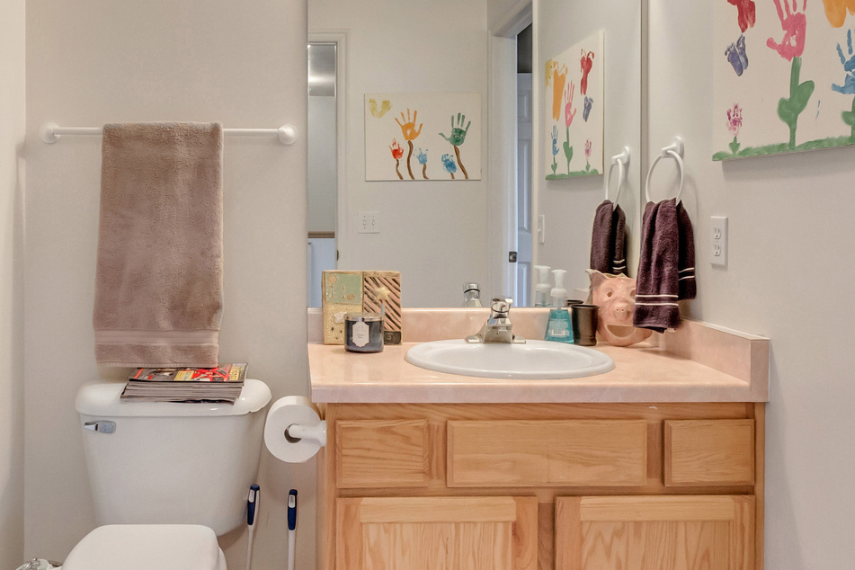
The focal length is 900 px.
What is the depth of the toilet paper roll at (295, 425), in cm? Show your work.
Opposite edges: (294, 395), (294, 463)
Actual size ≈ 14.8 cm
Apparent size = 463 - 395 = 68 px
Depth = focal length * actual size / apparent size = 900 * 14.8 / 68 = 195.9 cm
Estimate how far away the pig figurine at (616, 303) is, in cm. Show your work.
Opposite edges: (600, 271), (623, 347)
Actual size ≈ 19.5 cm
Apparent size = sqrt((623 - 600)^2 + (347 - 271)^2) = 79 px
Depth = focal length * actual size / apparent size = 900 * 19.5 / 79 = 222.2 cm
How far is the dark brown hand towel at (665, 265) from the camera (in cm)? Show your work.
Opposite edges: (670, 198), (662, 331)
Actual size ≈ 31.0 cm
Apparent size = sqrt((670 - 662)^2 + (331 - 198)^2) = 133 px
Depth = focal length * actual size / apparent size = 900 * 31.0 / 133 = 209.8 cm
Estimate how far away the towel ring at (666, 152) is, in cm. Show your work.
Opposite edges: (675, 135), (675, 199)
Actual size ≈ 15.2 cm
Apparent size = 199 - 135 = 64 px
Depth = focal length * actual size / apparent size = 900 * 15.2 / 64 = 213.8 cm
